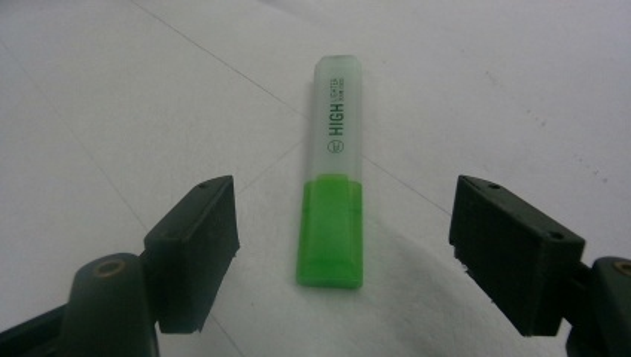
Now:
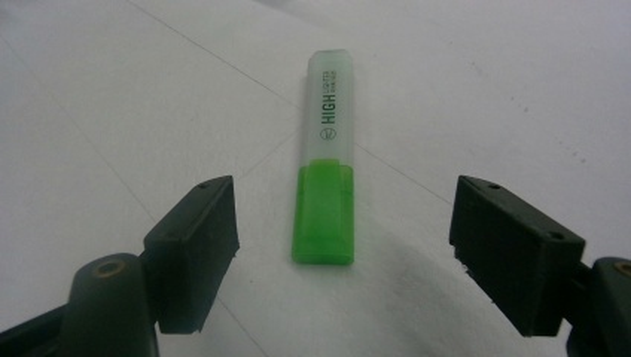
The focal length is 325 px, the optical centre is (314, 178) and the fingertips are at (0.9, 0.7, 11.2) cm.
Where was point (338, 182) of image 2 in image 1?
[346, 200]
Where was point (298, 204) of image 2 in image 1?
[303, 222]
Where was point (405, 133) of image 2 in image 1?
[416, 145]
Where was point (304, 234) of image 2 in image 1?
[309, 255]
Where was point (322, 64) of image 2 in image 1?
[329, 71]
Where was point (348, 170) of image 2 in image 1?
[357, 186]
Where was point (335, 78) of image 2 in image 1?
[343, 85]
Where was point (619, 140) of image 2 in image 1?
out of view
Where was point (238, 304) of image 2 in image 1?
[238, 329]
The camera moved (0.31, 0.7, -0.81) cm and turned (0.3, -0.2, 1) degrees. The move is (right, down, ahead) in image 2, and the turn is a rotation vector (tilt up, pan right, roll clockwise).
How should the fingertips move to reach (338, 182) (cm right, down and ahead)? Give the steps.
Match in image 1: (346, 200)
Lens distortion: small
Corrected for the turn = (346, 200) rotated by (-0.3, 0.2, -1) degrees = (348, 201)
Parallax in y = 201 - 182 = 19 px
Pixels from centre = 201 - 178 = 23 px
Depth = (focal length × move down - pixels from centre × move ahead) / parallax = (325 × 0.7 - 23 × (-0.81)) / 19 = (227.5 - (-18.63)) / 19 = 246.13 / 19 = 13.0 cm
Right of the camera = (x - centre x) × depth / focal length = (338 - 314) × 13.0 / 325 = 1.0 cm
Down from the camera = (y - centre y) × depth / focal length = (182 - 178) × 13.0 / 325 = 0.2 cm
Offset = (right, down, depth) - fingertips = (1.0, 0.2, 13.0) - (0.9, 0.7, 11.2) = (0.1, -0.5, 1.8) cm
Between the fingers? no
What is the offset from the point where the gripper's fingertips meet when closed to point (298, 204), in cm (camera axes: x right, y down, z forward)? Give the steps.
Match in image 1: (303, 222)
Lens distortion: small
Corrected for the turn = (303, 222) rotated by (-0.3, 0.2, -1) degrees = (305, 224)
Parallax in y = 224 - 204 = 20 px
Pixels from centre = 224 - 178 = 46 px
Depth = (focal length × move down - pixels from centre × move ahead) / parallax = (325 × 0.7 - 46 × (-0.81)) / 20 = (227.5 - (-37.26)) / 20 = 264.76 / 20 = 13.2 cm
Right of the camera = (x - centre x) × depth / focal length = (298 - 314) × 13.2 / 325 = -0.6 cm
Down from the camera = (y - centre y) × depth / focal length = (204 - 178) × 13.2 / 325 = 1.1 cm
Offset = (right, down, depth) - fingertips = (-0.6, 1.1, 13.2) - (0.9, 0.7, 11.2) = (-1.5, 0.4, 2.0) cm
Between the fingers? no
